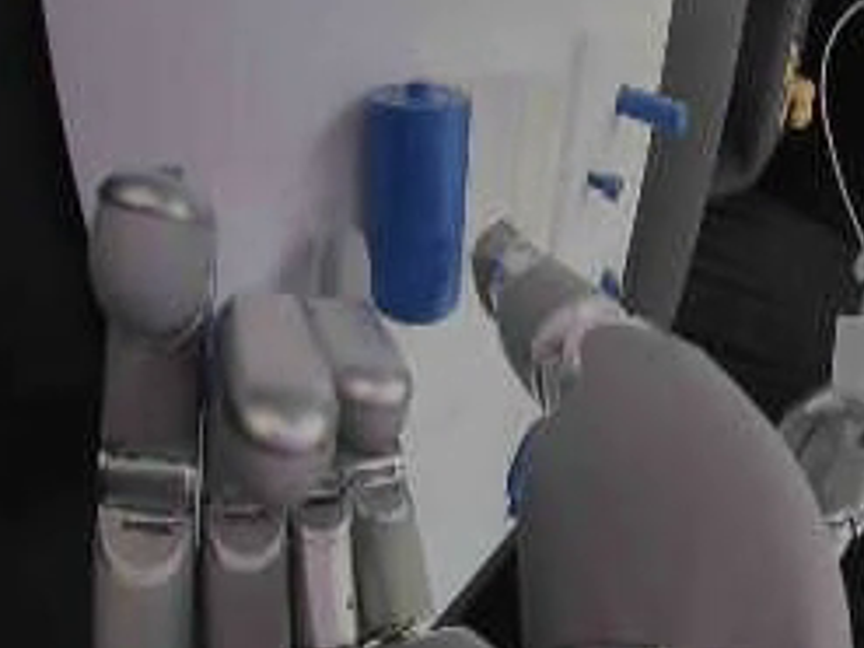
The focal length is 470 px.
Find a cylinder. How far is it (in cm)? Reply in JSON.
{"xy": [418, 201], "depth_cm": 13.3}
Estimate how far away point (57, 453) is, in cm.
10.8
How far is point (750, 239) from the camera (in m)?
1.95
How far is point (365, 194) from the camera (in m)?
0.16
